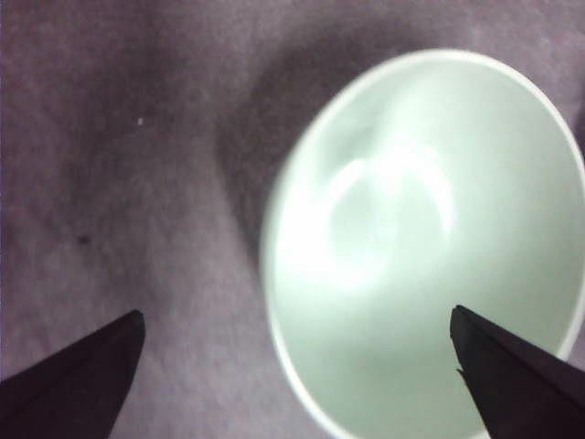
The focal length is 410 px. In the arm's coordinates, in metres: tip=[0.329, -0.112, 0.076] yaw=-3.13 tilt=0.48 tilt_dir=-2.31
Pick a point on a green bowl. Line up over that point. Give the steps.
Green bowl: at (427, 196)
Where the gripper would land: (271, 298)
Offset right in the image ≈ 0.081 m
Offset up in the image ≈ 0.039 m
Image right, in the arm's axes = (cos(yaw), sin(yaw)) = (cos(-3.13), sin(-3.13)) = (-1.000, -0.012)
Image up, in the arm's axes = (-sin(yaw), cos(yaw)) = (0.012, -1.000)
Move = offset right × image right + offset up × image up = 0.081 × (-1.000, -0.012) + 0.039 × (0.012, -1.000) = (-0.081, -0.040) m
Goal = tip + move = (0.329, -0.112) + (-0.081, -0.040) = (0.248, -0.152) m
Distance to move = √((-0.081)² + (-0.040)²) = 0.090 m
Lined up before the move (within 0.02 m)? 0.090 ≥ 0.02, so no
